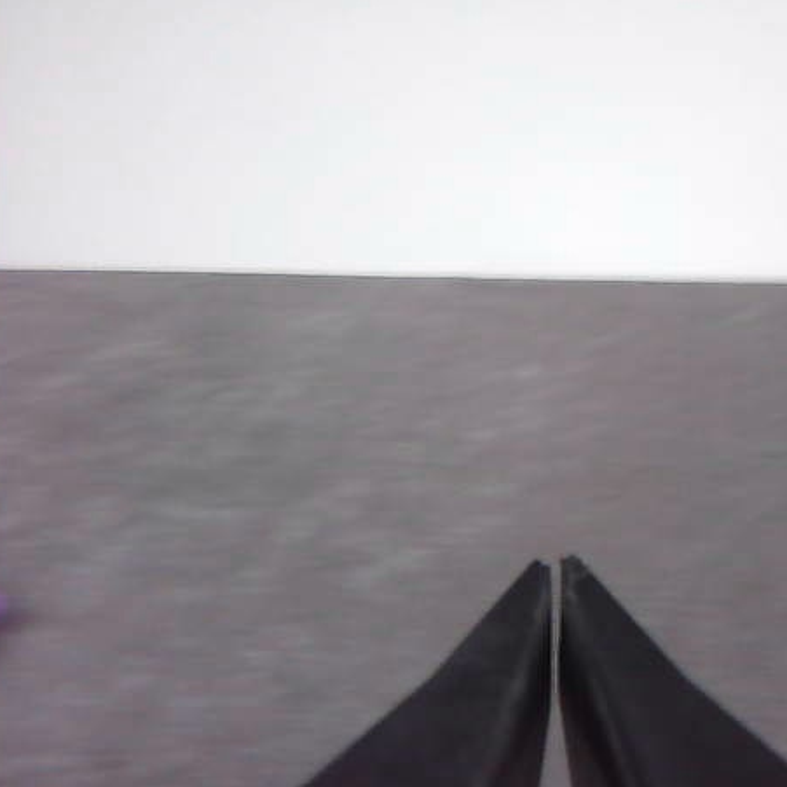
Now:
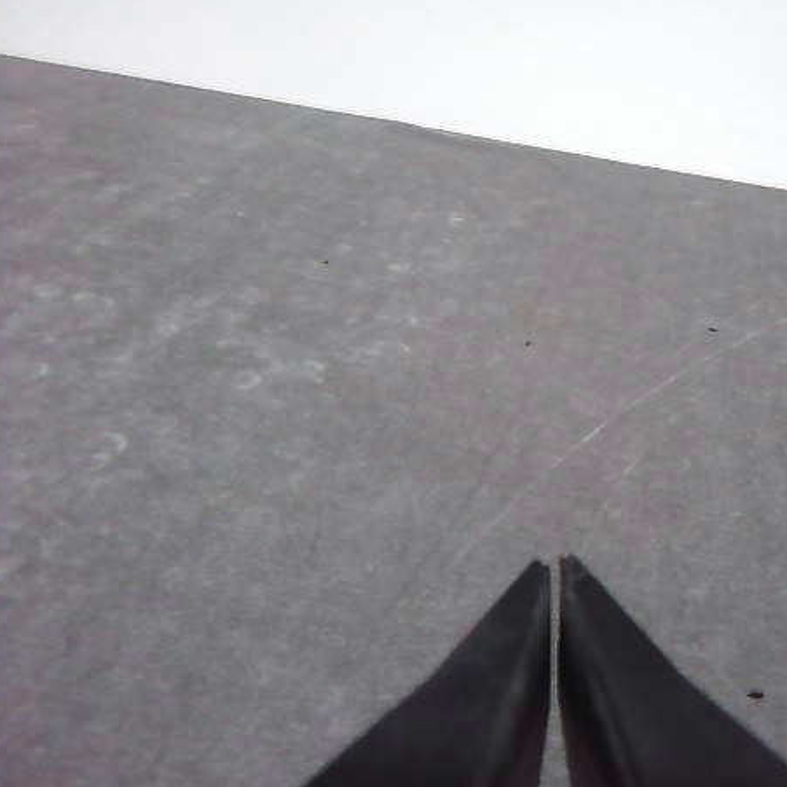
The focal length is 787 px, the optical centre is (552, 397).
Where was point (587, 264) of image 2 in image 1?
[656, 399]
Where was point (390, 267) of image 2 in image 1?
[480, 433]
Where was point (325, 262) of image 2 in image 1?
[424, 438]
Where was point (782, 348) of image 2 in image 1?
out of view
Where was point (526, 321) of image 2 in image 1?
[608, 471]
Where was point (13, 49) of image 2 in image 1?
[129, 263]
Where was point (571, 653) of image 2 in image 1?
on the gripper
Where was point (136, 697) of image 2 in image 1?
out of view
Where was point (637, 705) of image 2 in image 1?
on the gripper
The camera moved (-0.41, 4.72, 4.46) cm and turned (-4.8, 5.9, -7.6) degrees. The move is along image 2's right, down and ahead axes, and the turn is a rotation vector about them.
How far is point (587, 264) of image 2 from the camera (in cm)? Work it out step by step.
Match in image 1: (656, 399)
Lens distortion: small
Without the rotation = (656, 399) rotated by (4.8, -5.9, 7.6) degrees = (578, 342)
Disparity in y = 342 - 264 = 78 px
Pixels from centre = 342 - 397 = -55 px
Depth = (focal length * move down - pixels from centre * move ahead) / disparity = (787 * 4.72 - (-55) * 4.46) / 78 = (3714.64 - (-245.3)) / 78 = 3959.94 / 78 = 50.8 cm
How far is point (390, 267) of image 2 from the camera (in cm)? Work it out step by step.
Match in image 1: (480, 433)
Lens distortion: small
Without the rotation = (480, 433) rotated by (4.8, -5.9, 7.6) degrees = (398, 352)
Disparity in y = 352 - 267 = 85 px
Pixels from centre = 352 - 397 = -45 px
Depth = (focal length * move down - pixels from centre * move ahead) / disparity = (787 * 4.72 - (-45) * 4.46) / 85 = (3714.64 - (-200.7)) / 85 = 3915.34 / 85 = 46.1 cm
